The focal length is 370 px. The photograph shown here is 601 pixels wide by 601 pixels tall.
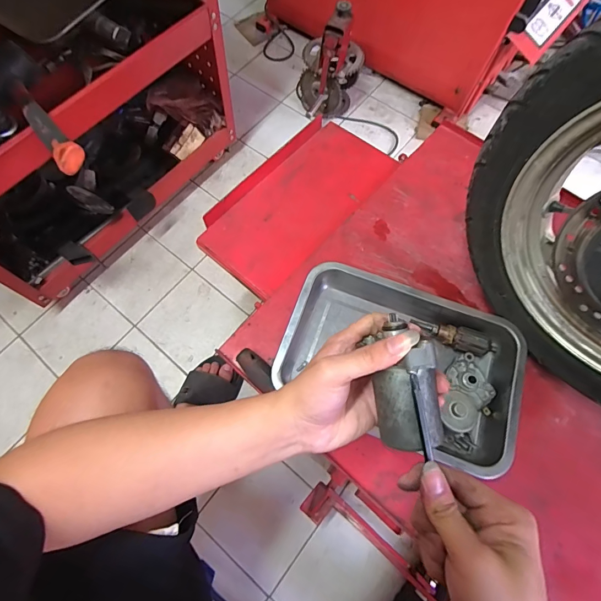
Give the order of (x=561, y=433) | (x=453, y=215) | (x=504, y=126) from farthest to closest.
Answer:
(x=453, y=215) → (x=561, y=433) → (x=504, y=126)

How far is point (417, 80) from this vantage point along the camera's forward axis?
1.18 meters

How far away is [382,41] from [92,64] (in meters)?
0.91

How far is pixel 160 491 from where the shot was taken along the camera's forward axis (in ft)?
0.91

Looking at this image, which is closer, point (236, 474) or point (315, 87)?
point (236, 474)

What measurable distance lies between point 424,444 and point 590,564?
0.37 meters

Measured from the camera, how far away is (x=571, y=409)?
0.54m

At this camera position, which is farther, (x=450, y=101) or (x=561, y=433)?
(x=450, y=101)

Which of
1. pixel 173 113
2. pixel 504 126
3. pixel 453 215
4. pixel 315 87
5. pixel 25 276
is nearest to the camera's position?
pixel 504 126

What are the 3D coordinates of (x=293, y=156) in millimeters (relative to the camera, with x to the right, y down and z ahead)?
(-15, -266, 673)

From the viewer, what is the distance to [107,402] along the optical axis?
0.33 metres

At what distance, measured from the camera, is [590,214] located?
0.38 m

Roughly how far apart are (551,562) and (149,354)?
0.77 m

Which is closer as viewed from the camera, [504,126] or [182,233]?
[504,126]

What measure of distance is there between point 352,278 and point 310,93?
79.5 cm

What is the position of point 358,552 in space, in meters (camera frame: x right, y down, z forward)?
(0.109, 0.488, 0.737)

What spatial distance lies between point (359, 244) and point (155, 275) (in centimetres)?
56.0

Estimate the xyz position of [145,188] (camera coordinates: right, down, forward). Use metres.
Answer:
(-0.398, -0.289, 0.911)

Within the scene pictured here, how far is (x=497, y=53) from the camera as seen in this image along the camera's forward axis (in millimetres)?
955

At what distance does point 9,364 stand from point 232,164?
2.537ft

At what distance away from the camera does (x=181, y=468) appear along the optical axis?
0.920 ft

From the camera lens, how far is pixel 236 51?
120.8cm

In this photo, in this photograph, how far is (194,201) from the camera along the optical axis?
3.300ft
